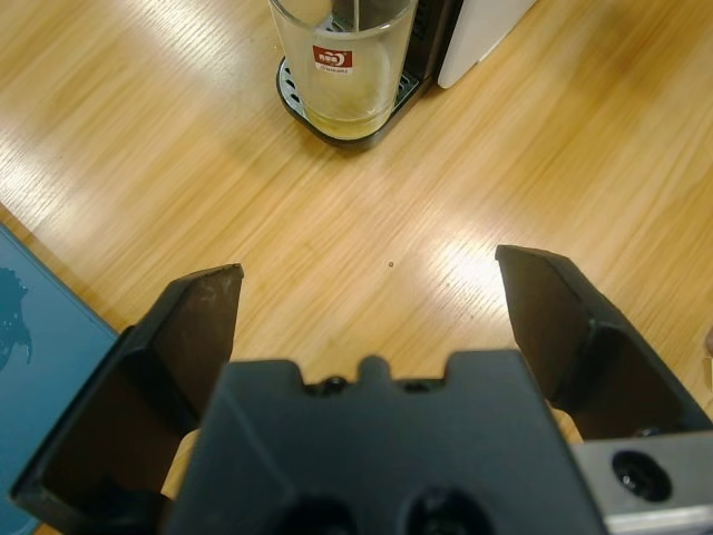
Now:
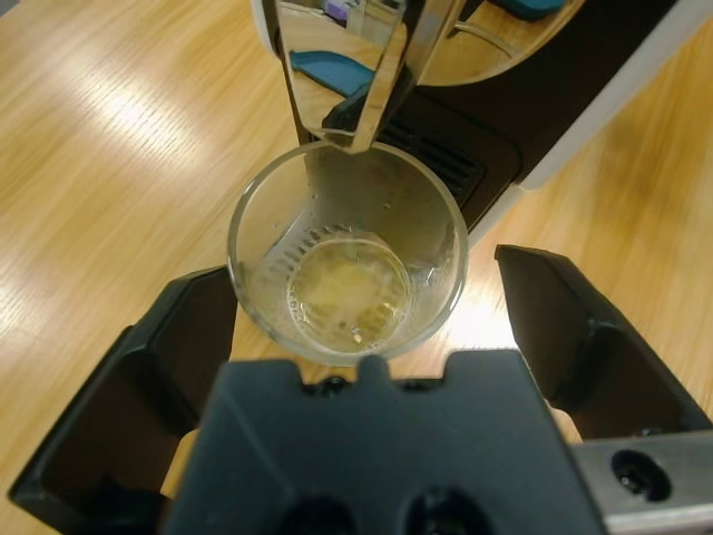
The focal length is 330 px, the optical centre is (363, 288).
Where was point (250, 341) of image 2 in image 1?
[269, 129]
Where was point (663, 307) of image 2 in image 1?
[613, 160]
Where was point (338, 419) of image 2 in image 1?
on the gripper
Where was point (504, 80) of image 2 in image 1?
out of view
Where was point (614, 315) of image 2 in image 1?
on the gripper
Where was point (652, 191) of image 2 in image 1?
[632, 67]
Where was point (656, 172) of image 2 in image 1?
[641, 53]
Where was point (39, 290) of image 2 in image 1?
[115, 68]
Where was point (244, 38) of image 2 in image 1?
out of view
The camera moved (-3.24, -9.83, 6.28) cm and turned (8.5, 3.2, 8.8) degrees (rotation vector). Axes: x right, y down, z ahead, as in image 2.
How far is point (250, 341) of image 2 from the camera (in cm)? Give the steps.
Same point in image 1: (269, 129)
Lens distortion: small
With the camera's turn undone = (269, 129) rotated by (-8.5, -3.2, -8.8) degrees = (236, 200)
Disparity in y = 200 − 341 = -141 px
Pixels from centre = 200 − 288 = -88 px
Depth = (focal length × move down − pixels from centre × move ahead) / disparity = (330 × (-9.83) − (-88) × 6.28) / (-141) = (-3243.9 − (-552.64)) / (-141) = -2691.26 / (-141) = 19.1 cm
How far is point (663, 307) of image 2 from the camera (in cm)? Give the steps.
Same point in image 1: (613, 160)
Lens distortion: small
With the camera's turn undone = (613, 160) rotated by (-8.5, -3.2, -8.8) degrees = (557, 185)
Disparity in y = 185 − 307 = -122 px
Pixels from centre = 185 − 288 = -103 px
Depth = (focal length × move down − pixels from centre × move ahead) / disparity = (330 × (-9.83) − (-103) × 6.28) / (-122) = (-3243.9 − (-646.84)) / (-122) = -2597.06 / (-122) = 21.3 cm
